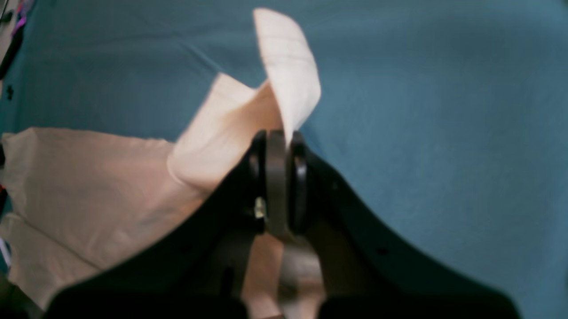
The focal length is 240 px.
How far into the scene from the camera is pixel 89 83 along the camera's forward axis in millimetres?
313

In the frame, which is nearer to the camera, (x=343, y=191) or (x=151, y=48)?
(x=343, y=191)

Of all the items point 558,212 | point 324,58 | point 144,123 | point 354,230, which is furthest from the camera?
point 144,123

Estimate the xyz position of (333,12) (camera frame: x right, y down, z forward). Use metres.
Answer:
(0.036, -0.110, 0.180)

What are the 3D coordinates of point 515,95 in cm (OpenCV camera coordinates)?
(13.2, -3.6, 13.7)

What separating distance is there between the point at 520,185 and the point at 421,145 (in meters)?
0.055

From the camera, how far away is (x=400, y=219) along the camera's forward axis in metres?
0.159

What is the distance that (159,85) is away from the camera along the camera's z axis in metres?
0.260

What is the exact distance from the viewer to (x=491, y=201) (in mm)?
140

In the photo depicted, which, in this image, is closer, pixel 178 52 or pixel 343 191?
pixel 343 191

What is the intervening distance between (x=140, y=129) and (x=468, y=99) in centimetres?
29.7

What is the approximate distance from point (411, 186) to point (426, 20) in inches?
4.24

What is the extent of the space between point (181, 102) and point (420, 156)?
8.57 inches

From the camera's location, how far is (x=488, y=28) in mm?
142

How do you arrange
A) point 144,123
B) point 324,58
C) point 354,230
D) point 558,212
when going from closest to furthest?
point 354,230, point 558,212, point 324,58, point 144,123

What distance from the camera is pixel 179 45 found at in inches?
9.85

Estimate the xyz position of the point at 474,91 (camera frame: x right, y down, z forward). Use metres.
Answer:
(0.114, -0.041, 0.145)

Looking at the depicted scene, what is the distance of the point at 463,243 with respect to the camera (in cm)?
14.4

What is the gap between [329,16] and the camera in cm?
18.2

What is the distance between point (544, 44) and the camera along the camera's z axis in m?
0.131

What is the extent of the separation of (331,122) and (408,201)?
2.97 inches

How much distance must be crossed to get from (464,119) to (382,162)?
0.175 ft

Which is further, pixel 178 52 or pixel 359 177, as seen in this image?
pixel 178 52
